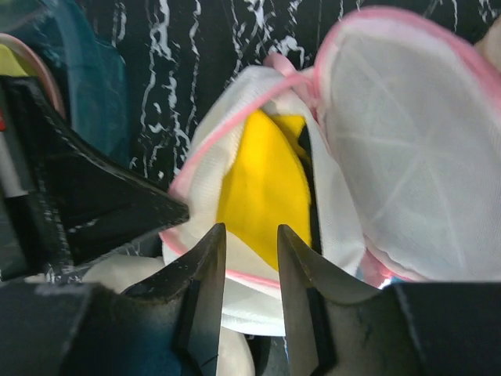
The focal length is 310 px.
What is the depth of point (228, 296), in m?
0.213
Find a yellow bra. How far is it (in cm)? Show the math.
Pixel: (264, 192)
Opposite edges: (262, 112), (264, 259)
Size in pixels = √((264 - 262)² + (259 - 112)²) = 147 px
Physical size ≈ 9.8 cm
Distance = focal length × physical size / size in pixels = 310 × 9.8 / 147 = 20.7 cm
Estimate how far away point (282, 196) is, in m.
0.205
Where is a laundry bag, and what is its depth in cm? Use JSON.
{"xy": [397, 98], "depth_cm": 20.0}
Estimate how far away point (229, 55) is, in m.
0.274
